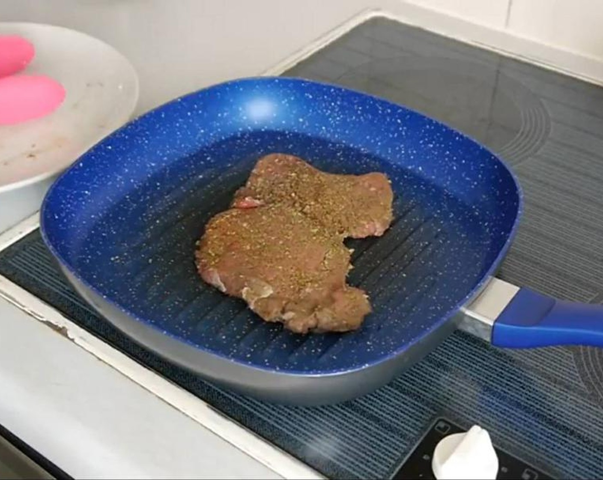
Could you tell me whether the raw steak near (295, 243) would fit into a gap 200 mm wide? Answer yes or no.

yes

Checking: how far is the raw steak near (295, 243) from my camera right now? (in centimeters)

83.3 cm

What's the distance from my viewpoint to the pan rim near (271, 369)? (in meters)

0.717 m

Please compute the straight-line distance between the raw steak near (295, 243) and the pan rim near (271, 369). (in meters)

0.135 m

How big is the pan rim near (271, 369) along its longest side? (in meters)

0.271 m

